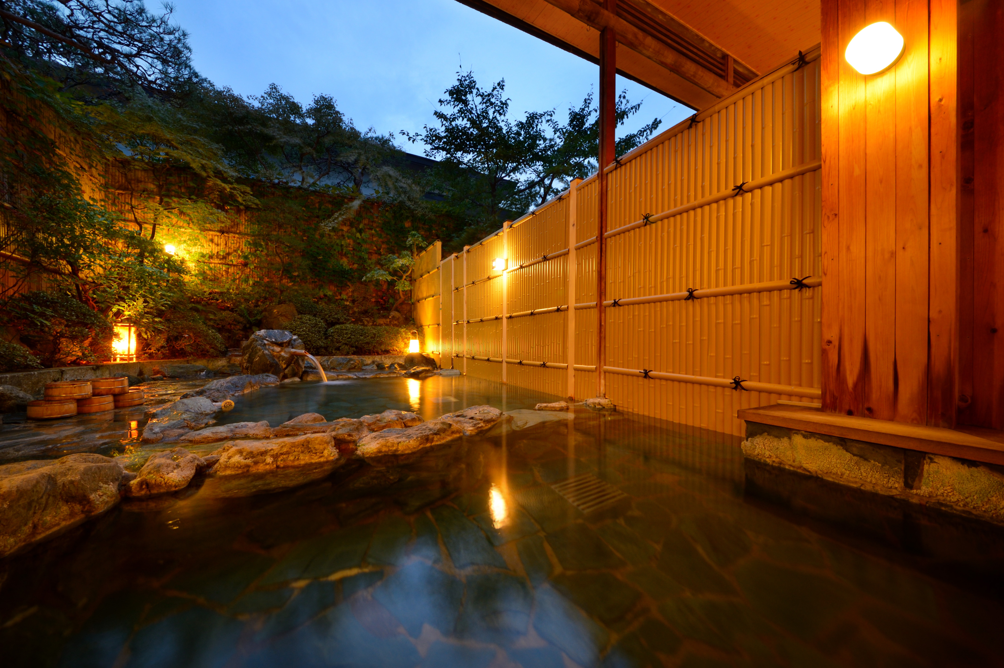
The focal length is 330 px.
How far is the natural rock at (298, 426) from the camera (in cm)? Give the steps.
Edges: (271, 429), (329, 423)
Actual span: about 40.8 cm
Span in the image = sqrt((329 - 271)^2 + (429 - 423)^2) = 58 px
Depth = focal length * actual span / span in the image = 330 * 40.8 / 58 = 232.1 cm
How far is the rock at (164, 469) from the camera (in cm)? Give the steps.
Edges: (126, 485), (204, 463)
Actual span: about 37.4 cm
Span in the image = sqrt((204 - 126)^2 + (485 - 463)^2) = 81 px
Depth = focal length * actual span / span in the image = 330 * 37.4 / 81 = 152.4 cm
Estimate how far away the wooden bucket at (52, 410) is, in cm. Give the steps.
Edges: (26, 410), (77, 409)
Actual span: about 39.1 cm
Span in the image = sqrt((77 - 26)^2 + (410 - 409)^2) = 51 px
Depth = focal length * actual span / span in the image = 330 * 39.1 / 51 = 253.0 cm
